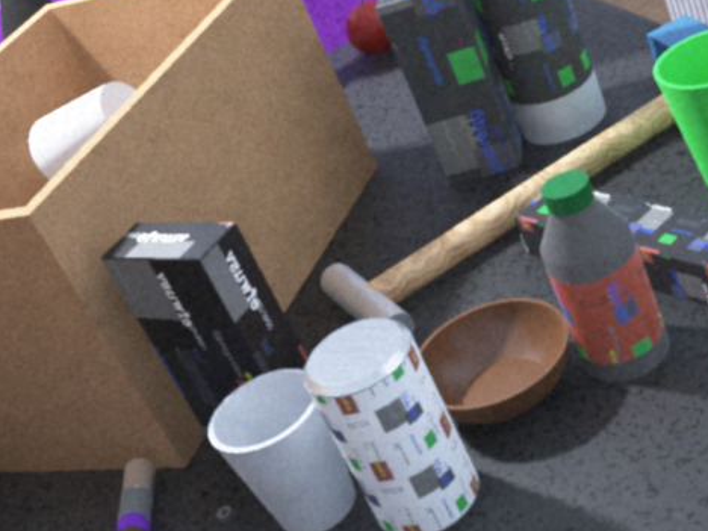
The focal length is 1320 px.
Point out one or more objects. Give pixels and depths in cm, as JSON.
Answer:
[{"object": "can", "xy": [392, 427], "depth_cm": 74.2}, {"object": "box", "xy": [203, 307], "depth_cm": 83.4}]

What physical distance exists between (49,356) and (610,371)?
0.381 meters

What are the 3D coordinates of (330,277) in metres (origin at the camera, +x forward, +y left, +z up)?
(1.031, 0.018, -0.009)

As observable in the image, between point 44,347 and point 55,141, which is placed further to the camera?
point 55,141

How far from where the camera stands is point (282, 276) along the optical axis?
106.8 centimetres

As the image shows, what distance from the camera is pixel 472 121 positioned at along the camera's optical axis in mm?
1089

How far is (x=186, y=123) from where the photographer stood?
38.62 inches

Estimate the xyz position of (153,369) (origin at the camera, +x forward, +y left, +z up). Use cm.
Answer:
(92.6, 13.7, -7.2)

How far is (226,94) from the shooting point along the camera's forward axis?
1.025m

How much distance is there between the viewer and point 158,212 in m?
0.945

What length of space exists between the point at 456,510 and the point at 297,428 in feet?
0.344

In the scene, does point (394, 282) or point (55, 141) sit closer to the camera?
point (394, 282)

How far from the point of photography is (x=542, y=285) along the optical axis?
953 mm

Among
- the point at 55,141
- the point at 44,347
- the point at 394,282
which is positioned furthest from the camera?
the point at 55,141

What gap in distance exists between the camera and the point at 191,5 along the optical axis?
1165mm

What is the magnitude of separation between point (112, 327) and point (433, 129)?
34.0 cm

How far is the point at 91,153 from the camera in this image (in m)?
0.892

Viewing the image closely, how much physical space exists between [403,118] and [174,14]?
241mm
